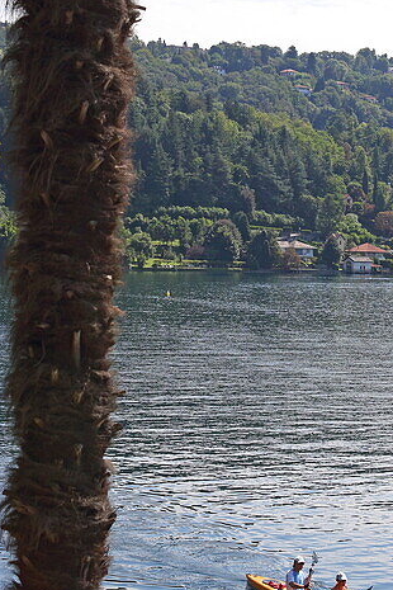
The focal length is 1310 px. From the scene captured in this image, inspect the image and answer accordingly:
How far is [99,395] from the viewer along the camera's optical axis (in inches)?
224

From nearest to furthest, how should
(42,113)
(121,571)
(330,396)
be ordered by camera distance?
1. (42,113)
2. (121,571)
3. (330,396)

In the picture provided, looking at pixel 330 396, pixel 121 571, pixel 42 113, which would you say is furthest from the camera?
pixel 330 396

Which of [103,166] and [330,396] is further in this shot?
[330,396]

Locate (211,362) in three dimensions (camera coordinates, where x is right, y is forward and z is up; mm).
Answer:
(855, 77233, -3853)

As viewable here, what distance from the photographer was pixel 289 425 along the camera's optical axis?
2192 inches

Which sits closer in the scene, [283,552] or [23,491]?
[23,491]

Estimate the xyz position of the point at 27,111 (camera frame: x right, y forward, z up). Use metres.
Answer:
(-0.73, 5.62, 0.79)

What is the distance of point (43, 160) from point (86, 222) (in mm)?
321

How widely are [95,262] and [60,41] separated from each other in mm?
951

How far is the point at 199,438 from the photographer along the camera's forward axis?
51384 mm

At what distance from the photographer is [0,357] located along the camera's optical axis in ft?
257

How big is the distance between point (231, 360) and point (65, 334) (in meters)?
72.9

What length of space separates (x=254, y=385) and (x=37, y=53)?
62.6 meters

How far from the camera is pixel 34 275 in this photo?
561cm

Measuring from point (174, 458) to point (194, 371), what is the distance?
1009 inches

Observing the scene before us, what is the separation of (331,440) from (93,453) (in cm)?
4790

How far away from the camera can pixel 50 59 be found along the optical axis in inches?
218

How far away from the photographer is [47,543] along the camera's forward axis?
570cm

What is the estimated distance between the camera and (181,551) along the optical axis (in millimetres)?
34366

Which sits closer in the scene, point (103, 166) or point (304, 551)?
point (103, 166)

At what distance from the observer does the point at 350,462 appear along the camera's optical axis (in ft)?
160

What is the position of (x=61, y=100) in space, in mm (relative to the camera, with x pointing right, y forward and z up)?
(-572, 5518, 818)
